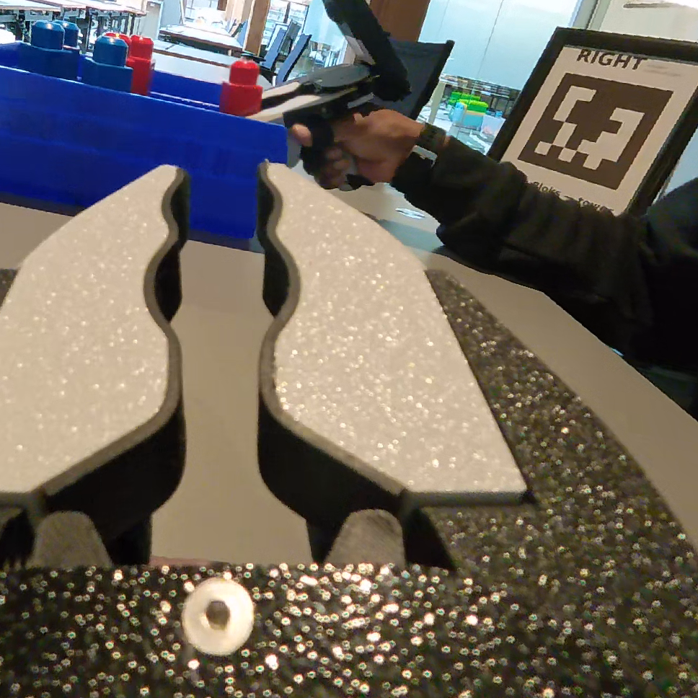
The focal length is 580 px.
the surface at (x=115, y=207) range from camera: 10.1 centimeters
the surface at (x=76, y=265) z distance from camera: 8.8 centimeters
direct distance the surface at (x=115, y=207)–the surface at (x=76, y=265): 1.9 centimeters
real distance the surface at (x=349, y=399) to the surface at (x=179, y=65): 246.9 centimeters
